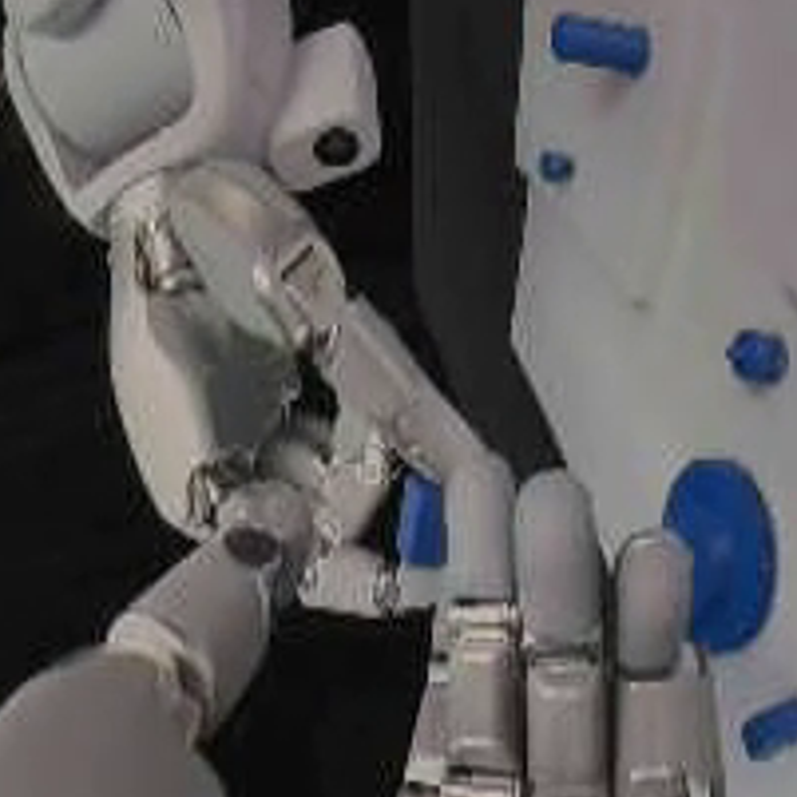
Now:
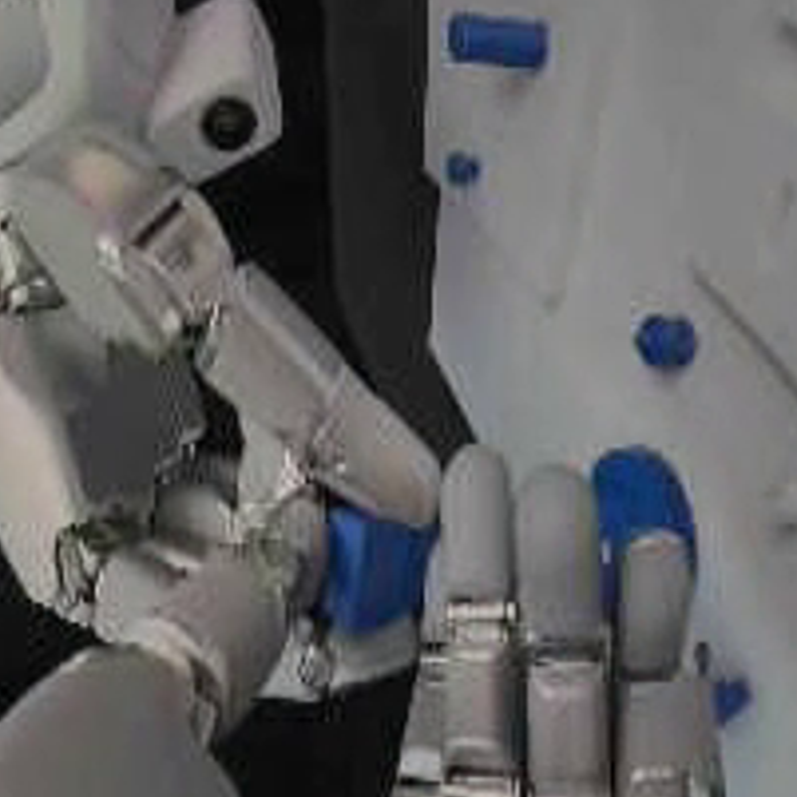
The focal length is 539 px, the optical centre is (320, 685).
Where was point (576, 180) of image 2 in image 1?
[675, 188]
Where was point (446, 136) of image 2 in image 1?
[540, 133]
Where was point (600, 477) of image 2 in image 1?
[682, 485]
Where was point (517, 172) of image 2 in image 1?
[612, 175]
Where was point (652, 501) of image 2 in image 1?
[734, 512]
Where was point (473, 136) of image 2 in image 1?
[568, 135]
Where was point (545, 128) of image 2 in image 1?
[644, 134]
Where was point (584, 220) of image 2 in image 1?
[681, 228]
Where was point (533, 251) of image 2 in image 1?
[627, 254]
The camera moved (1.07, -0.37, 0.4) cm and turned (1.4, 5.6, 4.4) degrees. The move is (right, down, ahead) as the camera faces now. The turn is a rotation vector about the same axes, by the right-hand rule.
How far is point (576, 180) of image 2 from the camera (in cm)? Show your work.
Match in image 1: (675, 188)
Lens distortion: too large to triangulate
Estimated depth ≈ 15.6 cm
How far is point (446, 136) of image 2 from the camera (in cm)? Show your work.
Match in image 1: (540, 133)
Lens distortion: too large to triangulate
Estimated depth ≈ 22.7 cm
